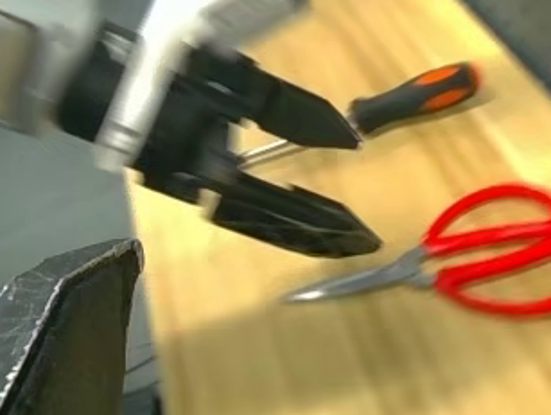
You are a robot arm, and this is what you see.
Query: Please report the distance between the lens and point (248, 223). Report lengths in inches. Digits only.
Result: 12.1
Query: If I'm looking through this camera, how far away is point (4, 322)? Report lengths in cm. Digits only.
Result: 7.5
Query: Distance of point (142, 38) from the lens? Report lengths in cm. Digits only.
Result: 27.8
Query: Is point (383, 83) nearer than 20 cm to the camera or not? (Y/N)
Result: N
